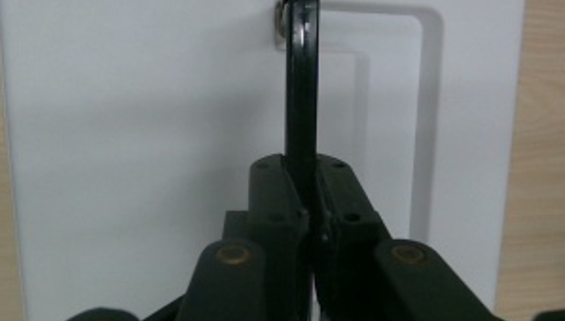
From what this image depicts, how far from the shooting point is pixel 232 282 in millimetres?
66

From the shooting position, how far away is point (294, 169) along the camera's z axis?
104 mm

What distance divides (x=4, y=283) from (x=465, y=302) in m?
0.300

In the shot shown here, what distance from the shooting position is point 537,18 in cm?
31.7

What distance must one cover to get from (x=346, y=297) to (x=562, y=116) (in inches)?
13.26

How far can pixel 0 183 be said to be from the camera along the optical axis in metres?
0.253

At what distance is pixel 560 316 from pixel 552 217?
0.346 meters

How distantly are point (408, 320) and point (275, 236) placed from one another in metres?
0.028

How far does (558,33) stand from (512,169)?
108mm

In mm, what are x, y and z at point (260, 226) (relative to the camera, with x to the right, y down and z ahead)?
(-4, 13, 79)

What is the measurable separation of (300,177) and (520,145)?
29.5 cm

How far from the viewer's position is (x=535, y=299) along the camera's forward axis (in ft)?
1.212

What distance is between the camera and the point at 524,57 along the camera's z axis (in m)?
0.321

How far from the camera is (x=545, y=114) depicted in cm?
33.5

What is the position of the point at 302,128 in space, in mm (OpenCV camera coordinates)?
(5, -8, 99)

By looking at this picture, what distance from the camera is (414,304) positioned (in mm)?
62

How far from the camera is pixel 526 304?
368 millimetres

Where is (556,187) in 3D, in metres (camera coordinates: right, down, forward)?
(0.225, 0.022, 0.351)
